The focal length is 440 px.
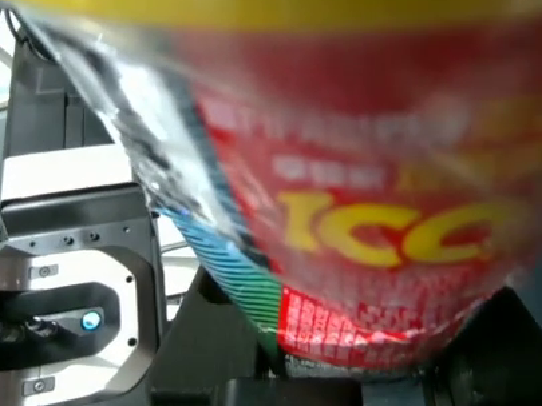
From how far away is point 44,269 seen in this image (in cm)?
33.9

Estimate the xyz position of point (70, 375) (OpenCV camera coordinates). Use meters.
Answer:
(-0.134, 0.116, 0.306)

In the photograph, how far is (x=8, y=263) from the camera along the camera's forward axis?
33.2 cm

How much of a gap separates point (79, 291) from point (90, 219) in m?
0.059

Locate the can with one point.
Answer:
[379, 188]

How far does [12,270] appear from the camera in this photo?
33.1 cm

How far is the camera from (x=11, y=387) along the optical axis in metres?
0.299

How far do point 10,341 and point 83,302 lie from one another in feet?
0.166

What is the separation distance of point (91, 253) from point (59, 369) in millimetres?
84

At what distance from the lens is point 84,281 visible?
33.9 centimetres

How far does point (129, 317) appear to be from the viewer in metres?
0.328

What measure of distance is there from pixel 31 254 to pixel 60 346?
75 millimetres

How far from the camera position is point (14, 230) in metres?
0.360

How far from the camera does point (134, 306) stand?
33.1 centimetres

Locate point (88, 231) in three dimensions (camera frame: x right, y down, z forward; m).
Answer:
(-0.146, 0.023, 0.365)
